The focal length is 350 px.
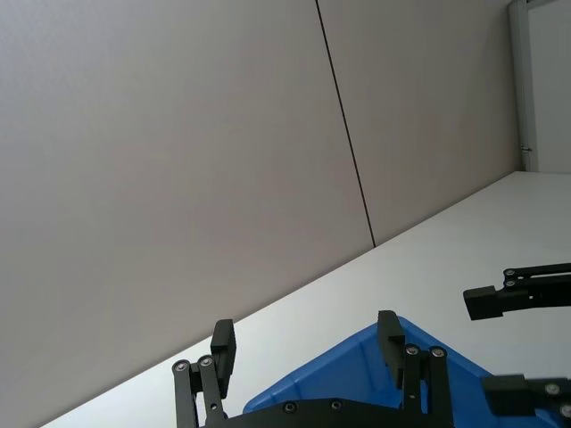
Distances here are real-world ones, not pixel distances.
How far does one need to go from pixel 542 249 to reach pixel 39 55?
27.66 inches

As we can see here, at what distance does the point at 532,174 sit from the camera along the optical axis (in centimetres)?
75.2

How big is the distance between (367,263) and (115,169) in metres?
0.417

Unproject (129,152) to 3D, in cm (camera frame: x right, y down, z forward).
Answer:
(-20.3, -7.2, 45.3)

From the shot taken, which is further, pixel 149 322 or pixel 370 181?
pixel 370 181

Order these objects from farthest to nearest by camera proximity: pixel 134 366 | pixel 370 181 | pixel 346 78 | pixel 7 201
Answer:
pixel 370 181 → pixel 346 78 → pixel 134 366 → pixel 7 201

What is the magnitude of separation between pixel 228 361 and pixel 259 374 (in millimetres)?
301

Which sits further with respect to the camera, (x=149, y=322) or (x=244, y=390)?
(x=149, y=322)

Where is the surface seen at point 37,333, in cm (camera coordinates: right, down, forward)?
(-31.0, 15.5, 43.1)

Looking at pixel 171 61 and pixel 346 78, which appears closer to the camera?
pixel 171 61

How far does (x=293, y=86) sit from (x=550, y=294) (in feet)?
1.438

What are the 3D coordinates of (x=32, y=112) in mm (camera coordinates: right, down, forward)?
(-294, -111, 402)

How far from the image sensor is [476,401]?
27.8cm

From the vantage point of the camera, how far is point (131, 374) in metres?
0.492

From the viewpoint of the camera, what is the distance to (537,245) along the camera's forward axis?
516 mm

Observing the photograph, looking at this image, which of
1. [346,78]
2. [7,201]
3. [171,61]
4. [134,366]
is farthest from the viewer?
[346,78]

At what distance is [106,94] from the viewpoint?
17.03 inches

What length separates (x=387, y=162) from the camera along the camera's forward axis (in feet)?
2.108

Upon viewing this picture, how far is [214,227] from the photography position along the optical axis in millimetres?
517

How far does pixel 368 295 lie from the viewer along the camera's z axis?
1.703 feet

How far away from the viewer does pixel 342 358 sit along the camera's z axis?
32.7 cm

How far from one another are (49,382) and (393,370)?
47.8 cm

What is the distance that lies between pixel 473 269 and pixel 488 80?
1.406 ft
